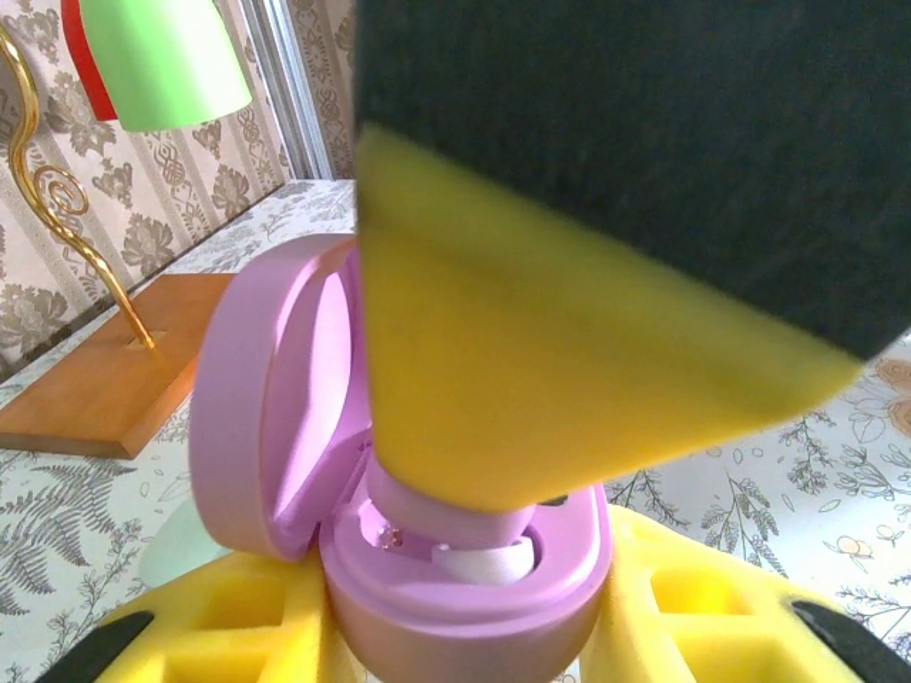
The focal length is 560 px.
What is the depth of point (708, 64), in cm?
3.0
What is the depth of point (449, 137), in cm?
3.1
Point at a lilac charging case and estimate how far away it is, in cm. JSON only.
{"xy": [470, 591], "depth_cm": 6.1}
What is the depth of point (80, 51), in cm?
38.3
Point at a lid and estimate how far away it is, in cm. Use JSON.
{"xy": [271, 413], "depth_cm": 5.8}
